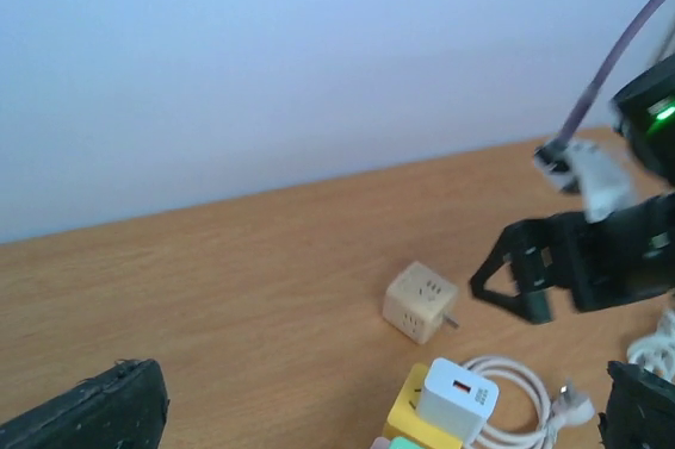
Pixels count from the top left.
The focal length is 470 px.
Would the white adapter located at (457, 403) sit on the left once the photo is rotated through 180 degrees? yes
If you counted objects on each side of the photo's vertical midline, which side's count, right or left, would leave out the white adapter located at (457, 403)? left
